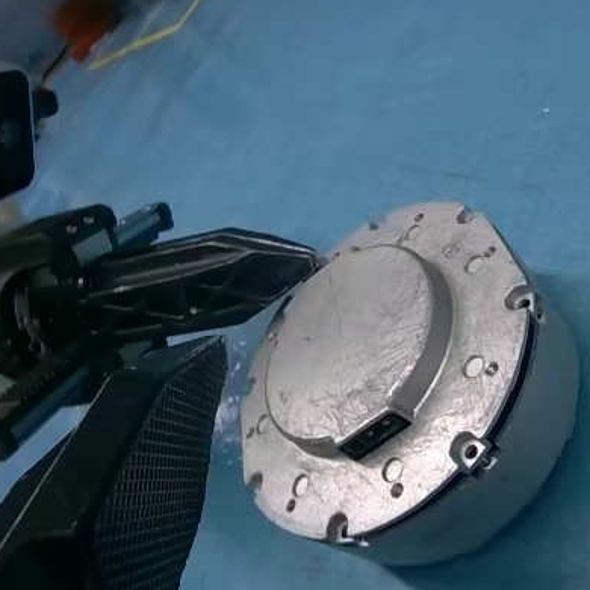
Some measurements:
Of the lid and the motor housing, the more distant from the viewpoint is the lid.
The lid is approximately 88 mm in width.
